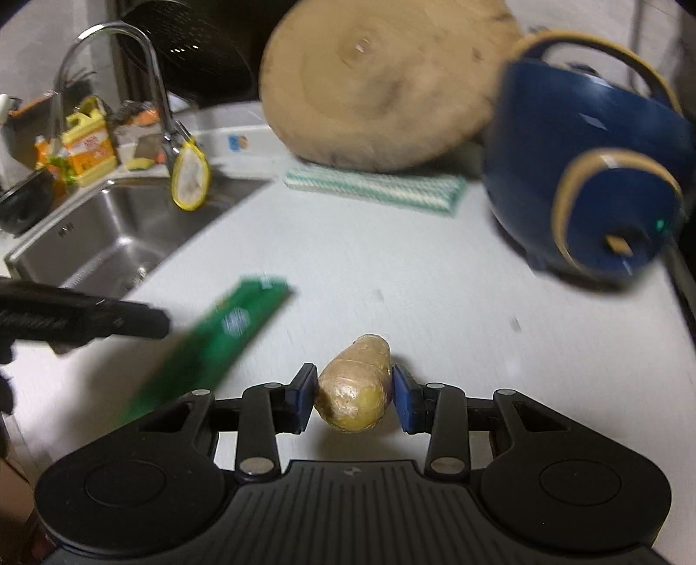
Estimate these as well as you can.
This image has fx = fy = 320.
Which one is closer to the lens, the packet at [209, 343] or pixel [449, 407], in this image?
pixel [449, 407]
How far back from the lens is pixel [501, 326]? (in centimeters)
23 centimeters
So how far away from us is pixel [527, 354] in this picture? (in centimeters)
20 centimeters
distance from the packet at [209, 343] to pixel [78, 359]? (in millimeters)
159 millimeters
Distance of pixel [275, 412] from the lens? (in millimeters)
91 millimeters
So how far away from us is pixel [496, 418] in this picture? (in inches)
3 inches
